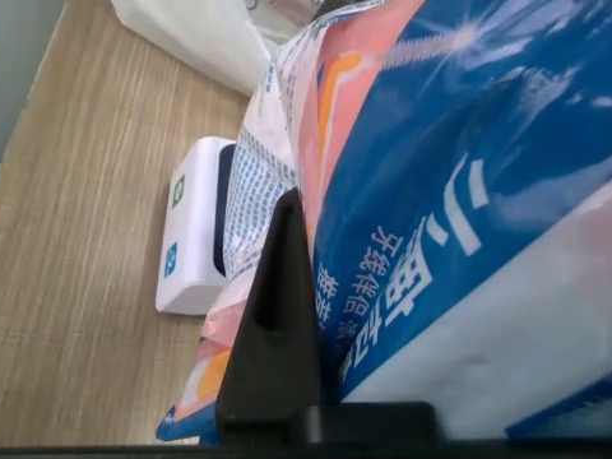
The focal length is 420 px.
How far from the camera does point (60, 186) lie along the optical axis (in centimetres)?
23.1

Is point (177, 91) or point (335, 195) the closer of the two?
point (335, 195)

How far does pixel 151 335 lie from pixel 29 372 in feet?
0.188

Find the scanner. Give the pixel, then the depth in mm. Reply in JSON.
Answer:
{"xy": [191, 230], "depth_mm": 210}

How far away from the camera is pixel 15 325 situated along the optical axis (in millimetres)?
192

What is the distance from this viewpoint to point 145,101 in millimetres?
286

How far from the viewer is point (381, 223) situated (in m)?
0.066

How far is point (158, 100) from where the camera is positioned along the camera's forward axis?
0.292 metres

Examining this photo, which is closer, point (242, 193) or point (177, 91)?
point (242, 193)

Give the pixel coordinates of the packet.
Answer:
[491,191]

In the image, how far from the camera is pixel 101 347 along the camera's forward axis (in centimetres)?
20.7

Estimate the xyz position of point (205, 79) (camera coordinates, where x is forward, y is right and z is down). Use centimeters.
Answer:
(32.5, -7.9, -11.9)

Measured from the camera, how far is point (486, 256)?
0.052m

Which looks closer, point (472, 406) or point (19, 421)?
point (472, 406)

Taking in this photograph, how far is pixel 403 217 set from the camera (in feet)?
0.215

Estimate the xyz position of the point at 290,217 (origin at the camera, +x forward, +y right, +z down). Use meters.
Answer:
(0.096, -0.004, -0.003)

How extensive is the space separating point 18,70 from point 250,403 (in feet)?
4.124

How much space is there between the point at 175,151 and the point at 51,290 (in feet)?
0.395

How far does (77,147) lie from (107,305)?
101 millimetres
